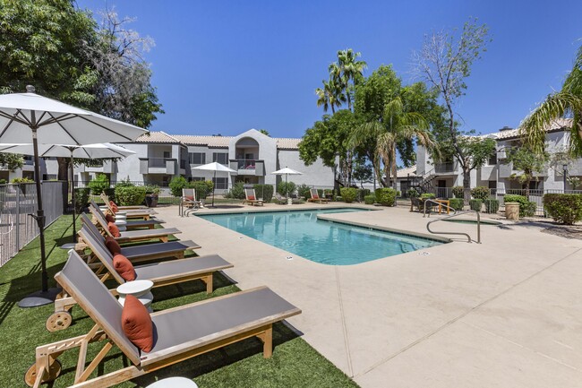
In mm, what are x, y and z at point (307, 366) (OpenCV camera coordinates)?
(154, 1602, 2580)

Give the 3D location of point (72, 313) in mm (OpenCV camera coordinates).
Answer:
(-2767, 1505, 3518)

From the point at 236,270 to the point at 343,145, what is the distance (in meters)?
20.6

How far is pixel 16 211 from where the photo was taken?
6000 mm

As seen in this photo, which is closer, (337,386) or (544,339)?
(337,386)

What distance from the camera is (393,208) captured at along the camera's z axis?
1983 cm

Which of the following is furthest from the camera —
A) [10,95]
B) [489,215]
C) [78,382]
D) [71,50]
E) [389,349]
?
[489,215]

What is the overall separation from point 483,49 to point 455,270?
19726mm

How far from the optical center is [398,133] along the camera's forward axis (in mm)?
20859

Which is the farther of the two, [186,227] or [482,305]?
[186,227]

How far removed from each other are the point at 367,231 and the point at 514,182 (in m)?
23.6

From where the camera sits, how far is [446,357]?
2.68 m

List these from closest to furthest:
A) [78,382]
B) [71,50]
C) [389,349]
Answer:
1. [78,382]
2. [389,349]
3. [71,50]

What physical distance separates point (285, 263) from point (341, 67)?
2842 cm

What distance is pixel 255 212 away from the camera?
1634 cm

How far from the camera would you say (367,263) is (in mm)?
5836

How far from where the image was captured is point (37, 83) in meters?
11.4

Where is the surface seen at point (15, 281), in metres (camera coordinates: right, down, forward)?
(-4.57, 1.46, 4.62)

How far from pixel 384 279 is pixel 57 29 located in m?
14.9

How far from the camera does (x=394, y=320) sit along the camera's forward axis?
3.42 metres

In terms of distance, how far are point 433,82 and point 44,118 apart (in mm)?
22377

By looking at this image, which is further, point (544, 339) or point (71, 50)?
point (71, 50)

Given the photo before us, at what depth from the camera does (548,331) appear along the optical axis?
3.18 meters
